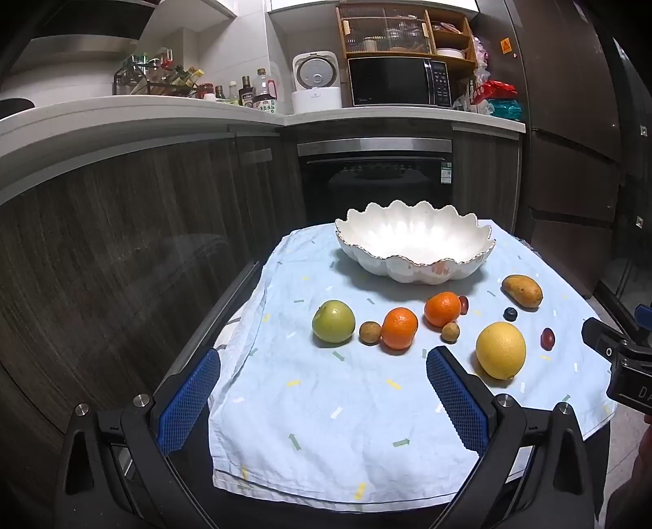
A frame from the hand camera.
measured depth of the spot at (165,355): 30.6 centimeters.
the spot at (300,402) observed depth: 21.4 centimeters.
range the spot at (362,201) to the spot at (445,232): 50.5 centimeters.
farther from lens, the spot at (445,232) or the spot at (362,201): The spot at (362,201).
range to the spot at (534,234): 73.7 centimeters.
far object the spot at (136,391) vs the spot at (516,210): The spot at (516,210).
